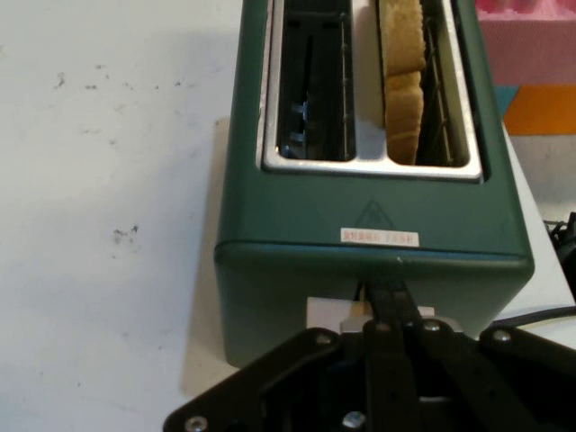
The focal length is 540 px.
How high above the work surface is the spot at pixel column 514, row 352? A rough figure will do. 214 mm
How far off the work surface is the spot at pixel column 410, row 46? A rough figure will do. 195 mm
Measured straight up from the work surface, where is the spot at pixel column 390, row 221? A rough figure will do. 159 mm
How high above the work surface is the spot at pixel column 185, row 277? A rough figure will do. 0 mm
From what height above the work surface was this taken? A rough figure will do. 341 mm
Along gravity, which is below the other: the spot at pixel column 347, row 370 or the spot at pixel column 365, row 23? the spot at pixel column 365, row 23
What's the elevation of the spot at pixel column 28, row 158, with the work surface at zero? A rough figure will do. 0 mm
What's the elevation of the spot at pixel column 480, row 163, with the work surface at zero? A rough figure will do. 153 mm
